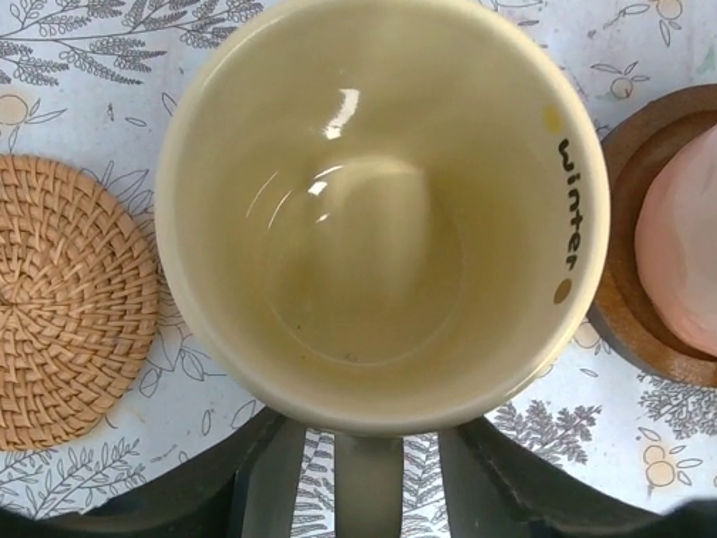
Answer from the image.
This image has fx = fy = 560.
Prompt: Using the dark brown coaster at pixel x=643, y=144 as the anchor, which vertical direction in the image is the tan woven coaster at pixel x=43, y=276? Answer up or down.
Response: down

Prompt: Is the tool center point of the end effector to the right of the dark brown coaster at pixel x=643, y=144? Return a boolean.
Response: false

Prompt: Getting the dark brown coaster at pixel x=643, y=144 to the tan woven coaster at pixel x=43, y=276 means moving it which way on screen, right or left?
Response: left

